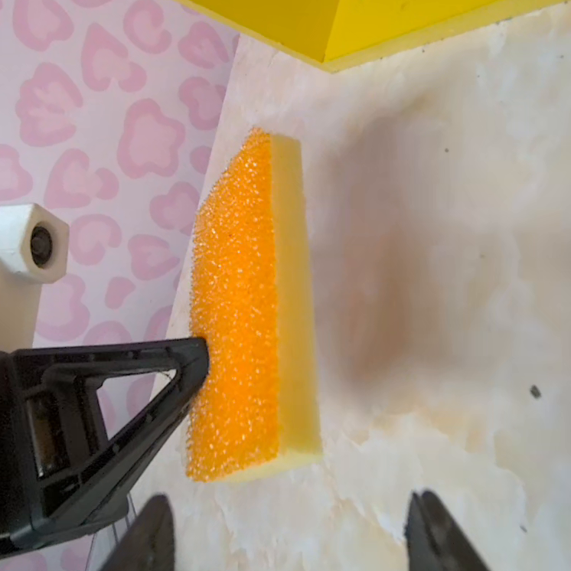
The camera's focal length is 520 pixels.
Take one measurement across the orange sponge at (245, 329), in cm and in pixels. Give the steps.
Real span ~ 11.5 cm
Opposite edges: (235, 158), (254, 477)
Span in pixels = sqrt((254 - 235)**2 + (477 - 158)**2) = 320 px
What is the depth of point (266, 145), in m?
0.20
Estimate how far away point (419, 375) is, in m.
0.20
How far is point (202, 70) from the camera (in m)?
0.65
